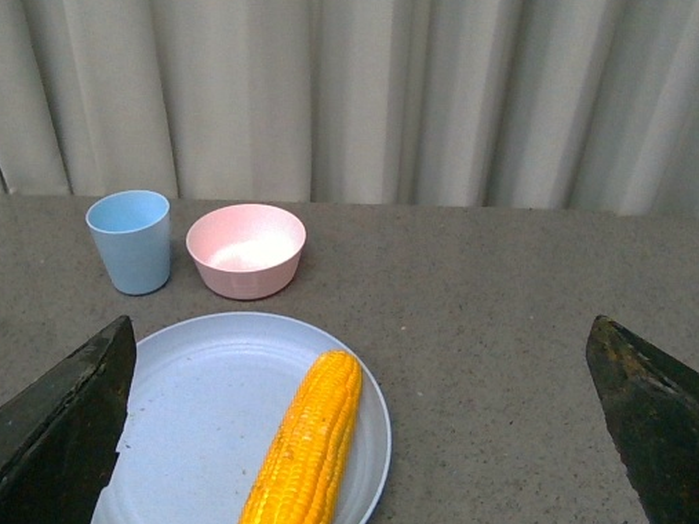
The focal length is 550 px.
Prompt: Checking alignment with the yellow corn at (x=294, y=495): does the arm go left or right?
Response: left

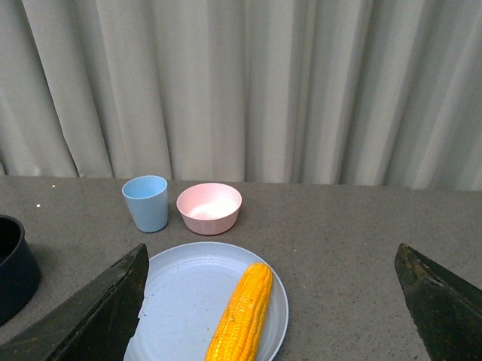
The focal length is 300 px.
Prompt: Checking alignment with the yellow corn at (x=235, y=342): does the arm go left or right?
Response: left

